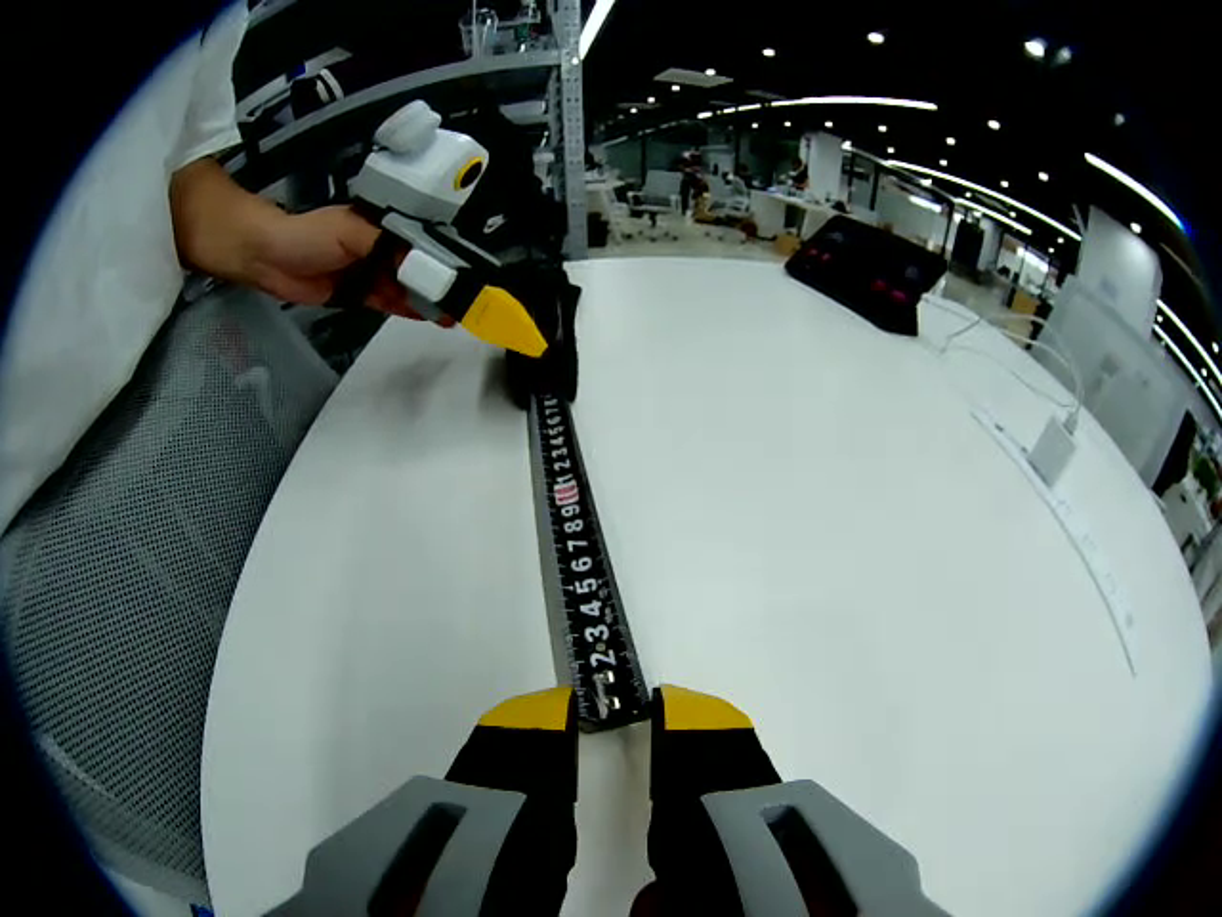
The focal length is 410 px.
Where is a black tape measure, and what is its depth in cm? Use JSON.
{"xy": [579, 581], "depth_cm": 15.7}
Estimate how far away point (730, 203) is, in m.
4.005
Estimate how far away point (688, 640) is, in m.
0.149
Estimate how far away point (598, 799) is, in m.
0.099
